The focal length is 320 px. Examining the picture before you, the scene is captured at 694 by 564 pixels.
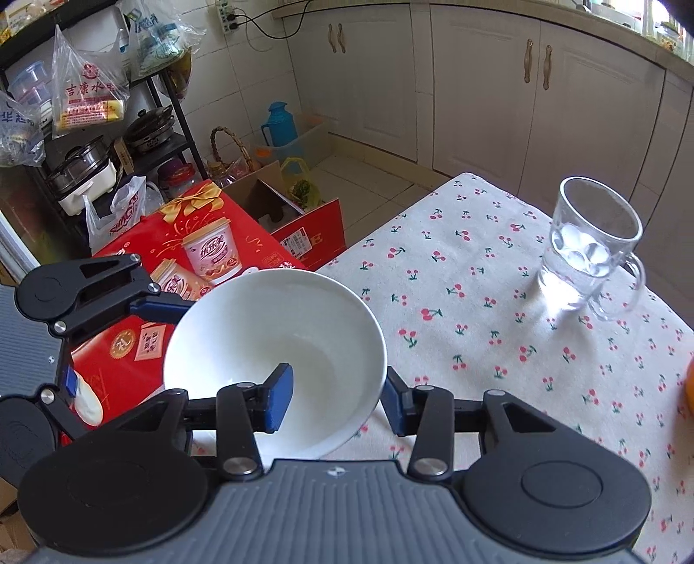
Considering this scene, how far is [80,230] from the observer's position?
81.9 cm

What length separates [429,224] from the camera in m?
0.326

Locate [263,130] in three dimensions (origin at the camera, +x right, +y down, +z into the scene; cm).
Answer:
(-34.5, -78.6, 134.5)

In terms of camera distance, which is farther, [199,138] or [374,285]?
[199,138]

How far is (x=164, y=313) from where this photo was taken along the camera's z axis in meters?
0.161

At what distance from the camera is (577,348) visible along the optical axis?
216 mm

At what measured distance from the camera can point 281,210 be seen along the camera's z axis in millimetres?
933

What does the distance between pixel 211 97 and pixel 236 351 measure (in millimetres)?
1521

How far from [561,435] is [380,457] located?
6.18 inches

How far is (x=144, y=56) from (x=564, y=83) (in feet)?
4.018

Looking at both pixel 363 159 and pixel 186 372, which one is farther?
pixel 363 159

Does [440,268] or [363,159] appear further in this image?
[363,159]

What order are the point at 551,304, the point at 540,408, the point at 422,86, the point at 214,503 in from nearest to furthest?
the point at 214,503
the point at 540,408
the point at 551,304
the point at 422,86

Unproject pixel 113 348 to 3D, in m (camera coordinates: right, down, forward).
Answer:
(-0.261, 0.058, 0.311)

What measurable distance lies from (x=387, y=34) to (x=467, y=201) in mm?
1002

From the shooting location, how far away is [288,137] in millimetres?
1360

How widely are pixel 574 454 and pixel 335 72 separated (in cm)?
155.7

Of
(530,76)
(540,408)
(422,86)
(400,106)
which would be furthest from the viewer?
(400,106)

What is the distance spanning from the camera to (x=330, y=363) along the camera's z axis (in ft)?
0.528

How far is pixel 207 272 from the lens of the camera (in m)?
0.363

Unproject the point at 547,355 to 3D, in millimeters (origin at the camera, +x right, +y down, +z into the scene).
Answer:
(170, 46, 218)

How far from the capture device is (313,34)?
1093 mm

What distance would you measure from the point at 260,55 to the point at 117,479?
1.704 meters
